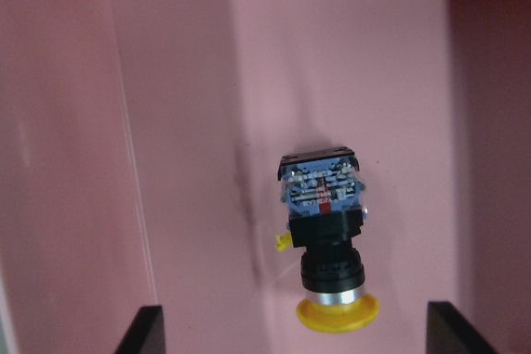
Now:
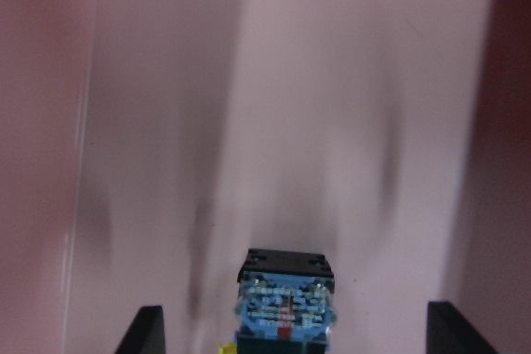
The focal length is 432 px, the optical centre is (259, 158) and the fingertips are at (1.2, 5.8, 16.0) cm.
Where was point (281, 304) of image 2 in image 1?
[317, 185]
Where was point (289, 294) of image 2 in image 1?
[322, 176]
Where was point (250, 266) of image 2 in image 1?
[285, 162]
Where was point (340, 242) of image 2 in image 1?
[358, 135]
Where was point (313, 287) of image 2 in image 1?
[340, 166]
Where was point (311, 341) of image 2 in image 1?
[348, 209]
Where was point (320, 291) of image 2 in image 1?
[346, 167]
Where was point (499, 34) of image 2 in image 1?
out of view
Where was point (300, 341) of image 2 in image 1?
[340, 211]
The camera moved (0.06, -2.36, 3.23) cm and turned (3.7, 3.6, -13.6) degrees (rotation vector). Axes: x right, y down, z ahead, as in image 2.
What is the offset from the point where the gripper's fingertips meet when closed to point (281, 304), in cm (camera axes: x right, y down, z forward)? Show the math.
Match in image 1: (317, 185)
Lens distortion: small
With the camera's turn undone = (317, 185) rotated by (-3.7, -3.6, 13.6) degrees = (279, 222)
Shift in y = 222 - 304 = -82 px
Pixels from centre = 222 - 158 = 64 px
Depth = (focal length * move down - pixels from centre * move ahead) / shift = (432 * (-2.36) - 64 * 3.23) / (-82) = (-1019.52 - 206.72) / (-82) = -1226.24 / (-82) = 15.0 cm
Right of the camera = (x - centre x) * depth / focal length = (281 - 259) * 15.0 / 432 = 0.8 cm
Down from the camera = (y - centre y) * depth / focal length = (304 - 158) * 15.0 / 432 = 5.1 cm
Offset = (right, down, depth) - fingertips = (0.8, 5.1, 15.0) - (1.2, 5.8, 16.0) = (-0.4, -0.7, -1.0) cm
Would the fingertips close on that exact spot? yes
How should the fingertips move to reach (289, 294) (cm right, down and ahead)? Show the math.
Match in image 1: (322, 176)
Lens distortion: small
With the camera's turn undone = (322, 176) rotated by (-3.7, -3.6, 13.6) degrees = (286, 215)
Shift in y = 215 - 294 = -79 px
Pixels from centre = 215 - 158 = 57 px
Depth = (focal length * move down - pixels from centre * move ahead) / shift = (432 * (-2.36) - 57 * 3.23) / (-79) = (-1019.52 - 184.11) / (-79) = -1203.63 / (-79) = 15.2 cm
Right of the camera = (x - centre x) * depth / focal length = (289 - 259) * 15.2 / 432 = 1.1 cm
Down from the camera = (y - centre y) * depth / focal length = (294 - 158) * 15.2 / 432 = 4.8 cm
Offset = (right, down, depth) - fingertips = (1.1, 4.8, 15.2) - (1.2, 5.8, 16.0) = (-0.1, -1.0, -0.8) cm
Would the fingertips close on that exact spot? maybe
